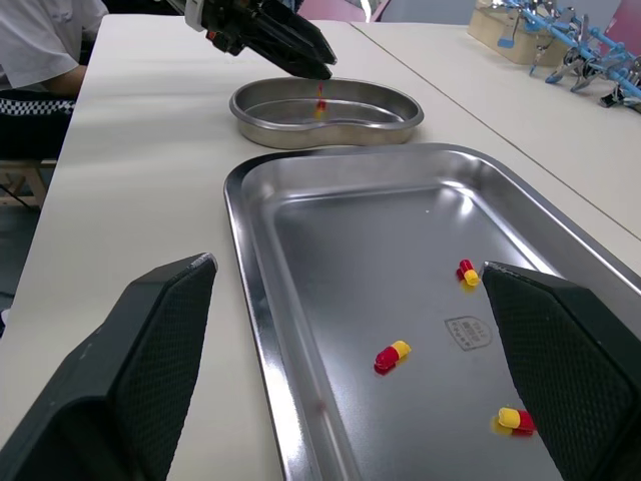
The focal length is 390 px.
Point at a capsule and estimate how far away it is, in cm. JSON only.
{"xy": [399, 350], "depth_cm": 18.9}
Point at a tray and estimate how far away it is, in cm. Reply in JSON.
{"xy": [386, 107], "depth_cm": 40.6}
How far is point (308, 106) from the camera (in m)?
0.401
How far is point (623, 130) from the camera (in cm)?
45.1
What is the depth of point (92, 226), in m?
0.245
